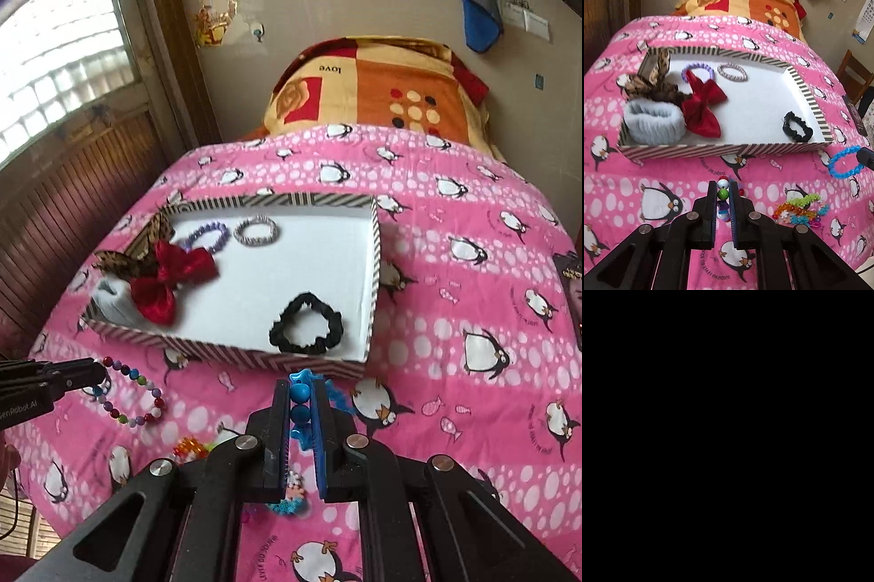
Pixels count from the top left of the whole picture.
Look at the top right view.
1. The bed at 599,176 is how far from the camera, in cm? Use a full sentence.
The distance from the camera to the bed at 599,176 is 14.2 cm.
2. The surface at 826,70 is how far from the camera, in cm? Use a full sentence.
The distance from the camera to the surface at 826,70 is 45.4 cm.
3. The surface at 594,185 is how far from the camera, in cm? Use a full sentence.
The distance from the camera to the surface at 594,185 is 13.7 cm.
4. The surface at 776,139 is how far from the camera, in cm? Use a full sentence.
The distance from the camera to the surface at 776,139 is 24.2 cm.
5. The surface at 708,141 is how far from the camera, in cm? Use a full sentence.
The distance from the camera to the surface at 708,141 is 20.9 cm.
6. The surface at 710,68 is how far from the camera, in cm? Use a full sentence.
The distance from the camera to the surface at 710,68 is 27.8 cm.
